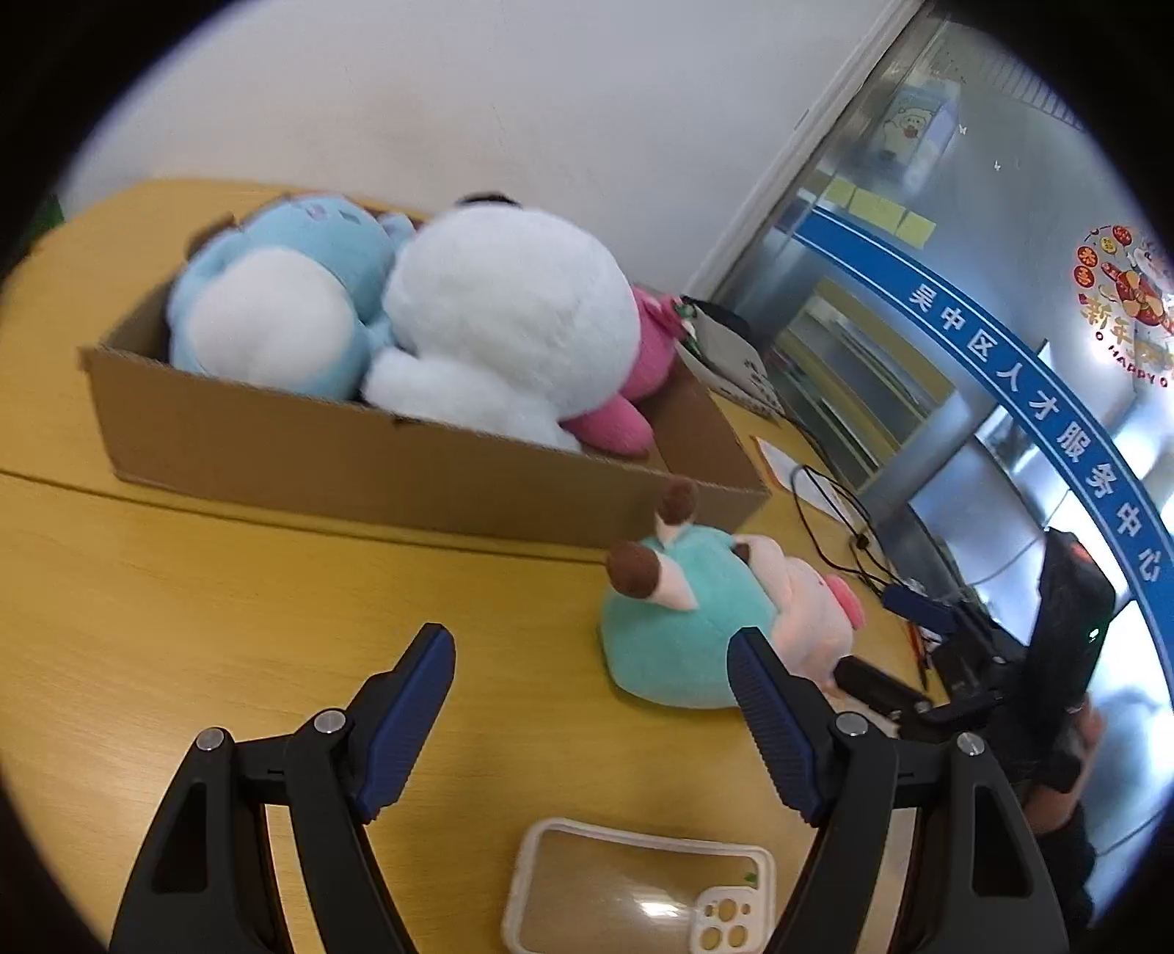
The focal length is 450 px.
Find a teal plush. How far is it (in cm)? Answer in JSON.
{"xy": [662, 654], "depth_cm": 20.9}
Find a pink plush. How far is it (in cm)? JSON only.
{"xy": [617, 428], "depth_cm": 36.9}
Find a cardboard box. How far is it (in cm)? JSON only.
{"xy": [230, 452], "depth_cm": 16.0}
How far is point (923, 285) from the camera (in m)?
0.59
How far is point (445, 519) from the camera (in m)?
0.24
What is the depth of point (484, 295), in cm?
19.3
